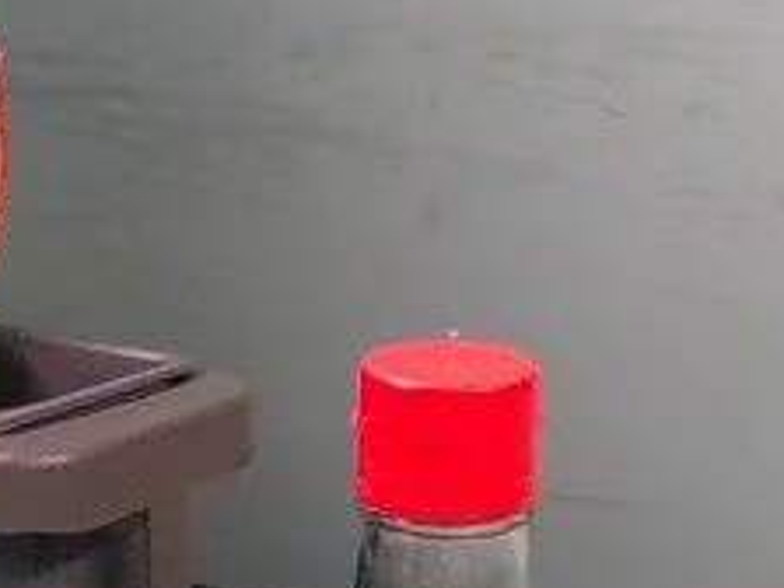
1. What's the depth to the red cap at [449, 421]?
about 20.6 cm
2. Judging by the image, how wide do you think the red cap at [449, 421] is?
about 2.9 cm
